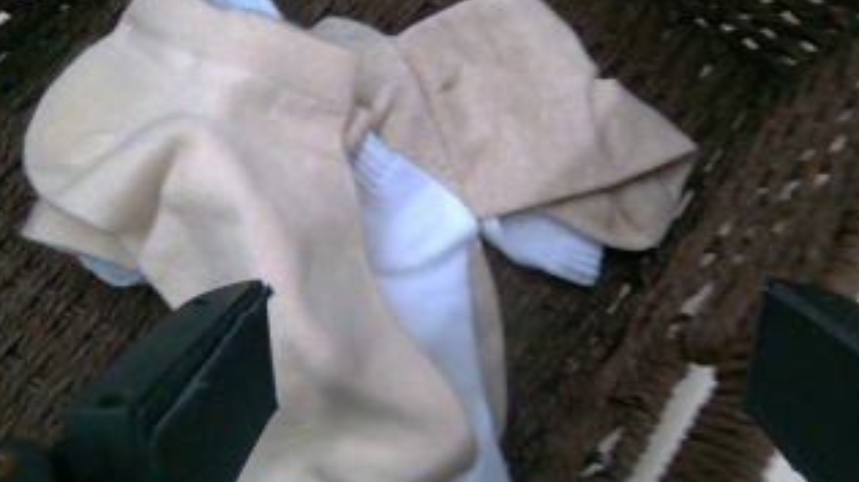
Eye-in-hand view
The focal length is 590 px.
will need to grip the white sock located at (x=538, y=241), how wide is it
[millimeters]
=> 18 millimeters.
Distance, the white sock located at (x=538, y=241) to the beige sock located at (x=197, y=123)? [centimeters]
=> 12.1 centimeters.
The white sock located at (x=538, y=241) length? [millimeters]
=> 47 millimeters.
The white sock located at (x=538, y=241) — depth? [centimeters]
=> 22.0 centimeters.
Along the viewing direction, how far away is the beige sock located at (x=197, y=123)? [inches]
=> 6.5 inches.
